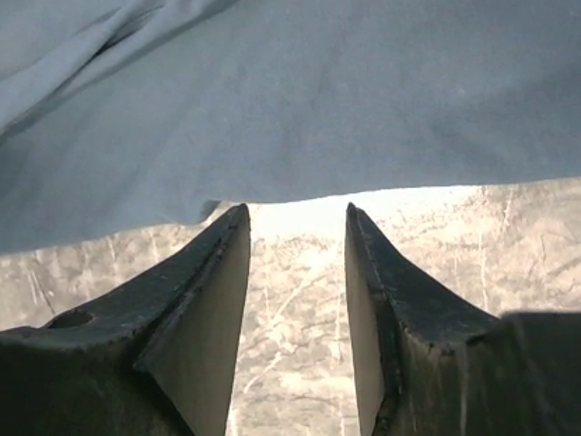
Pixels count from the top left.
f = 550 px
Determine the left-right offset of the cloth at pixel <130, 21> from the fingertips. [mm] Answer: Left: 86 mm
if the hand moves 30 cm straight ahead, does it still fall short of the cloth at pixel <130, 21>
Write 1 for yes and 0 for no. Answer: 0
